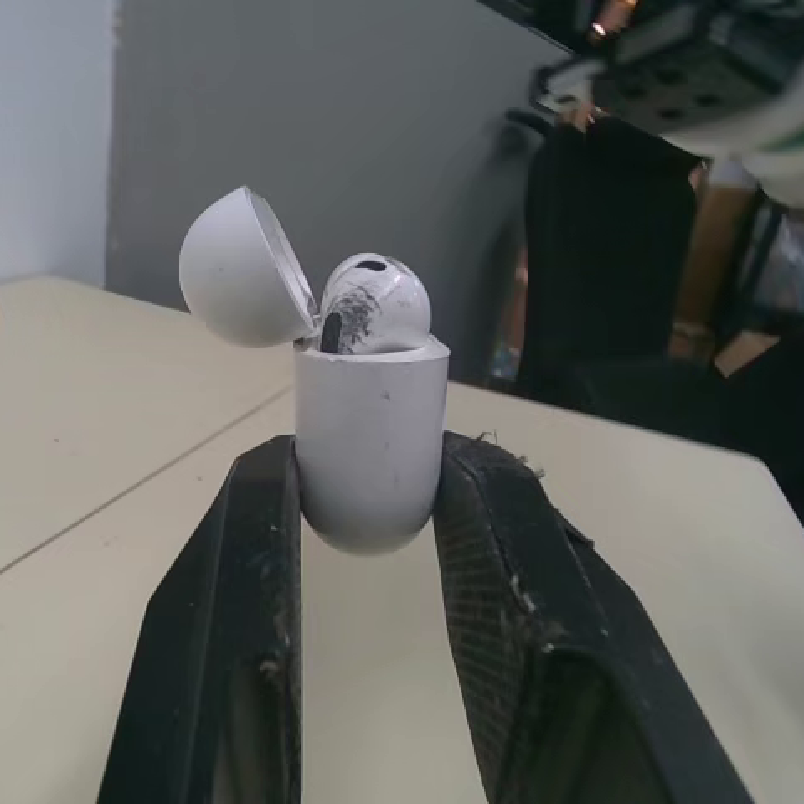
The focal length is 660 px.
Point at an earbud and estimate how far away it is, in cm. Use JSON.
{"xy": [374, 302], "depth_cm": 8.3}
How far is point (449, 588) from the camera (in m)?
0.082
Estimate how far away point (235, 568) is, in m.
0.067
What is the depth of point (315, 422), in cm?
8.4
